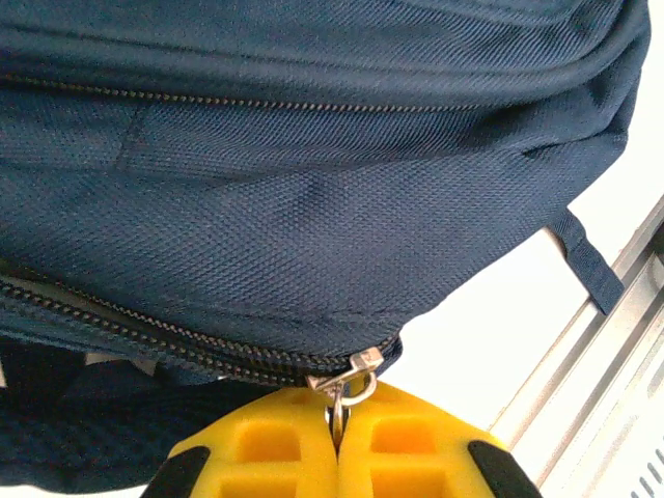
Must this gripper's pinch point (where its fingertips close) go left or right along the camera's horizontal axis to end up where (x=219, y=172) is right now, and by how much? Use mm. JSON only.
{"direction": "left", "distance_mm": 22}

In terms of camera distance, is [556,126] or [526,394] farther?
[526,394]

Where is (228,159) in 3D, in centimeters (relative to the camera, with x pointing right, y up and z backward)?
(-1.9, 1.6, -7.3)

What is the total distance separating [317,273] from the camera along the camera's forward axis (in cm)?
6.9

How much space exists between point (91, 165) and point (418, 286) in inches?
2.43

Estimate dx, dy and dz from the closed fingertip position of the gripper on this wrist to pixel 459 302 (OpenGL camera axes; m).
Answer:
(0.064, 0.006, -0.120)

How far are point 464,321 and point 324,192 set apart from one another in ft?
0.545

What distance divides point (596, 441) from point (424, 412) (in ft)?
0.763

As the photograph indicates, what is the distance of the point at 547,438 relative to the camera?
225 mm

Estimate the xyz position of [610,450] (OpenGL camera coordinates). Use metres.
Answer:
(0.166, -0.122, -0.242)

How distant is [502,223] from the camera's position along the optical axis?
0.079 metres

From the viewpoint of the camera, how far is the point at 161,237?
2.57 inches

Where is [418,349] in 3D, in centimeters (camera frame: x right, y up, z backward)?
(4.3, -5.1, -20.2)

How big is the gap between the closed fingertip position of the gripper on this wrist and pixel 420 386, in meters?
0.121

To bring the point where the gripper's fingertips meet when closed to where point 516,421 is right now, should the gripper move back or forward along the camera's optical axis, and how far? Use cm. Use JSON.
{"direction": "forward", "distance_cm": 12.4}

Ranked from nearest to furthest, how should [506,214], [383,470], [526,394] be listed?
[383,470]
[506,214]
[526,394]

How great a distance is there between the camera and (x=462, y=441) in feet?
0.208

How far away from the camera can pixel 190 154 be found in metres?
0.073

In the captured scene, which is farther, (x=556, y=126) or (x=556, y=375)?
(x=556, y=375)

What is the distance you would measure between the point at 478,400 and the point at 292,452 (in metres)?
0.172

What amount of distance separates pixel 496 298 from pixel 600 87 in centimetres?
14.6

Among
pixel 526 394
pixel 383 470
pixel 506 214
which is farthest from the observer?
pixel 526 394

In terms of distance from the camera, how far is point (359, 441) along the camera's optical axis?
0.211ft

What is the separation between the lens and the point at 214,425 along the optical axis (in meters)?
0.070

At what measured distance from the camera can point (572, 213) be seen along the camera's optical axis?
0.804 feet

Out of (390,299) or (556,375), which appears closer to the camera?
(390,299)

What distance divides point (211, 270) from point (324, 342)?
0.023 m
